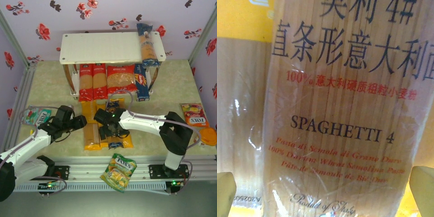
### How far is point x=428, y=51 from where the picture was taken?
3 inches

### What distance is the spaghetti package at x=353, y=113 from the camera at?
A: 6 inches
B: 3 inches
B

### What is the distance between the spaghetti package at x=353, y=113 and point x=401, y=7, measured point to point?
2 inches

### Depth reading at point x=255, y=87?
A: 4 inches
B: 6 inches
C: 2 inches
A

